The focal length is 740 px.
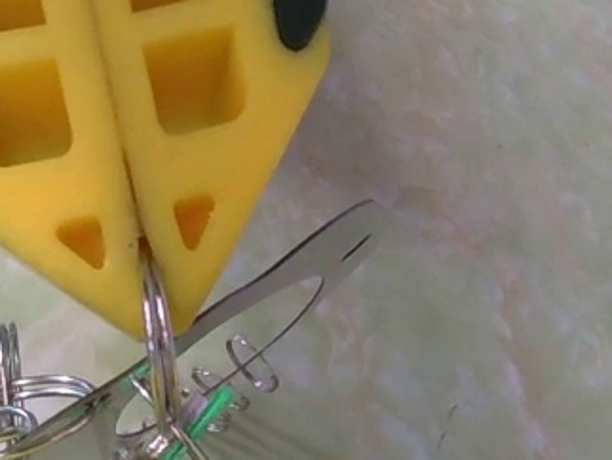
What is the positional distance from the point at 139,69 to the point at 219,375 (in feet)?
0.683

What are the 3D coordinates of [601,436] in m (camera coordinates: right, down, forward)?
(0.115, 0.081, 0.309)

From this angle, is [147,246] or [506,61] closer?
[147,246]

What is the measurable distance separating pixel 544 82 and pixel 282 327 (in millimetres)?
193

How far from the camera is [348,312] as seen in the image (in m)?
0.298

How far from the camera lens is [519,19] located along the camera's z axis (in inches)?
15.61

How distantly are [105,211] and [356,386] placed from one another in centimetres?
22.2

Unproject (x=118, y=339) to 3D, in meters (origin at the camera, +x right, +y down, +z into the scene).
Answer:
(-0.068, 0.040, 0.265)

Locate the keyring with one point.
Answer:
[306, 270]

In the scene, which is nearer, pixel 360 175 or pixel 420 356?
pixel 420 356

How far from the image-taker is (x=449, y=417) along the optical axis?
293 mm

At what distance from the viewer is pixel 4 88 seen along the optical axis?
0.074 m

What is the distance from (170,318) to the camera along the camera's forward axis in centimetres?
8.3

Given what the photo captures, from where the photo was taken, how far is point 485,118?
0.361m

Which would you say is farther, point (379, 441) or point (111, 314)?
point (379, 441)

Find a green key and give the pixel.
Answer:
[217, 407]

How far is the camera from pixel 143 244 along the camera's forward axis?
8.1 centimetres

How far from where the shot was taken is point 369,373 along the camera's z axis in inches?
11.44

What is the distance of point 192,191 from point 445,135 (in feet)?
0.927
